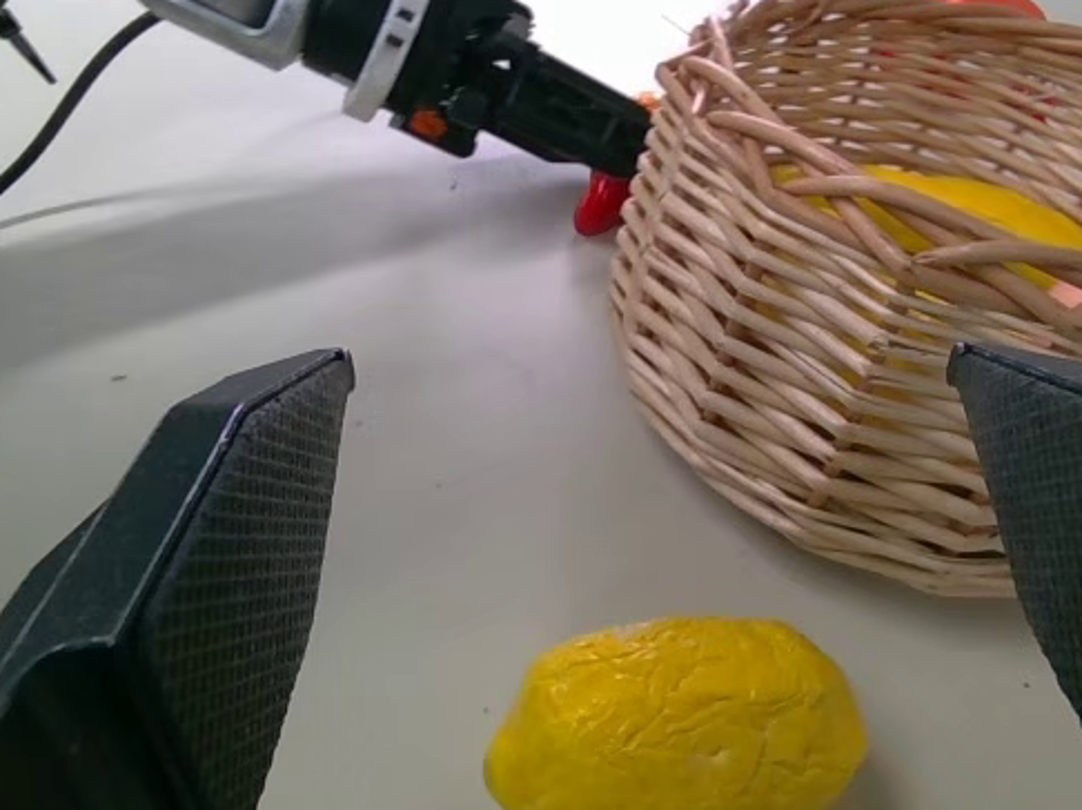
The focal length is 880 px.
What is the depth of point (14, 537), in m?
0.222
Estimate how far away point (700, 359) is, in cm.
22.9
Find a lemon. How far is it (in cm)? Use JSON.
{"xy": [677, 766], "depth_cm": 15.6}
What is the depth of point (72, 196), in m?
0.336
